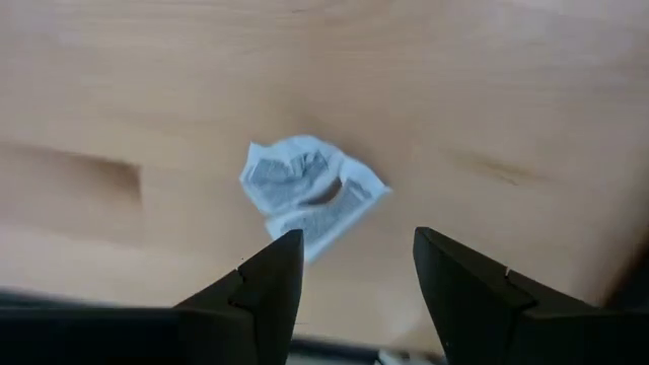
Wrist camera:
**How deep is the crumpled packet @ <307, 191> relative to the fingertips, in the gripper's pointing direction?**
Roughly 5 cm.

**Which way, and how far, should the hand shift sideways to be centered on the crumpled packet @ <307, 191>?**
From here, 2 cm to the left.

